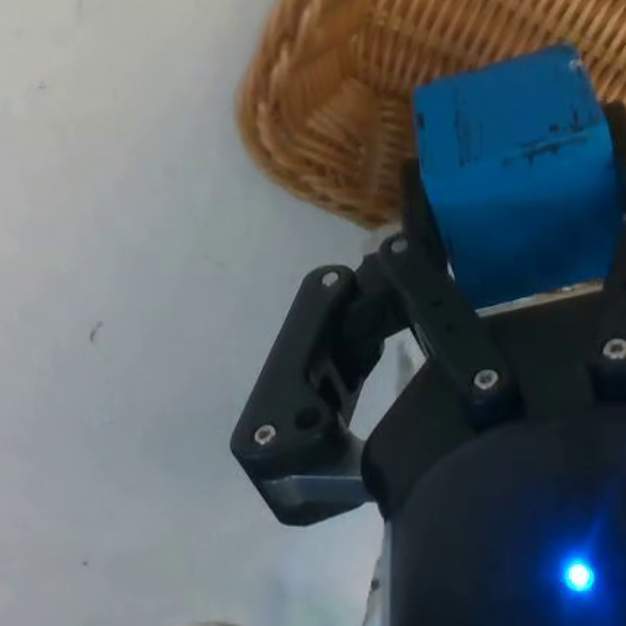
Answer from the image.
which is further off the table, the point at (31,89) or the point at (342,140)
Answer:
The point at (342,140).
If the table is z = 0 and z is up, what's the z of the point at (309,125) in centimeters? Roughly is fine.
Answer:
Approx. 5 centimetres.
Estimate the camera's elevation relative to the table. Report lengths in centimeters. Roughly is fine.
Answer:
Approx. 33 centimetres.
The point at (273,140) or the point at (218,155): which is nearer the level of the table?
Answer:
The point at (218,155).
